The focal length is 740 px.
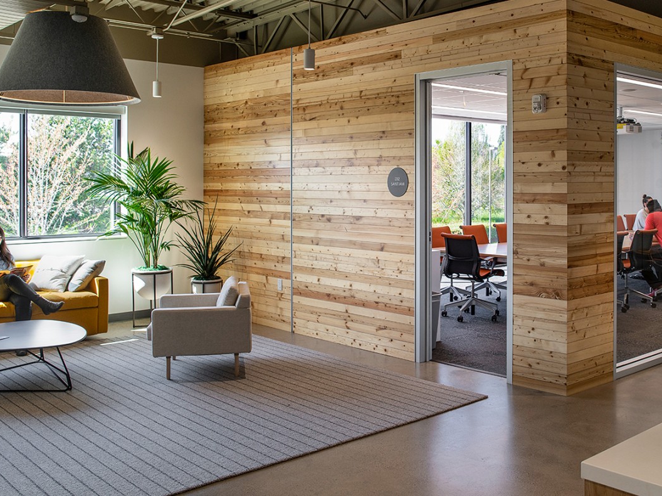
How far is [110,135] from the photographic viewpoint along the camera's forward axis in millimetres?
8605

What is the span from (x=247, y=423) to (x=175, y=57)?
541 cm

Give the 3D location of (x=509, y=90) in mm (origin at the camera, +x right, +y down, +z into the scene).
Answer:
(1353, -1198, 5659)

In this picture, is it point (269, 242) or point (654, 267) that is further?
point (269, 242)

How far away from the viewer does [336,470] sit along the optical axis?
4002 mm

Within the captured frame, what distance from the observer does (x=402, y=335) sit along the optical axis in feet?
21.7

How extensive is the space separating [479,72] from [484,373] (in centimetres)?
242

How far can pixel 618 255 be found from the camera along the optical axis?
594 centimetres

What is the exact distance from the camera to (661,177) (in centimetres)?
648

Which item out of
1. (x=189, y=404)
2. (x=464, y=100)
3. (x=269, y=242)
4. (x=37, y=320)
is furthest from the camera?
(x=464, y=100)

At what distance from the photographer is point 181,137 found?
887 centimetres

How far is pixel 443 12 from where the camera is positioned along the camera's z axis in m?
6.40

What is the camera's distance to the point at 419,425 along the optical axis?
4.76 meters

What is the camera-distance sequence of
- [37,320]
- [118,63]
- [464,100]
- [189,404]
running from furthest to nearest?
[464,100] → [37,320] → [189,404] → [118,63]

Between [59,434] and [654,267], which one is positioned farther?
[654,267]

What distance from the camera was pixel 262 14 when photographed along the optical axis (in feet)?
27.0

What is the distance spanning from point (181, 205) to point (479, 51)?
14.0 feet

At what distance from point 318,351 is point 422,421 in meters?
2.21

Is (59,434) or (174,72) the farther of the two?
(174,72)

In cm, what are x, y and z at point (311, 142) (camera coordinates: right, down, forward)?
(-20, -107, 749)

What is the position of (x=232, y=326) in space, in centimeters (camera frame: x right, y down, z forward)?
(-77, 62, 580)

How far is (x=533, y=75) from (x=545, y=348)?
2.02 metres

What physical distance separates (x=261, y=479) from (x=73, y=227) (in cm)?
536
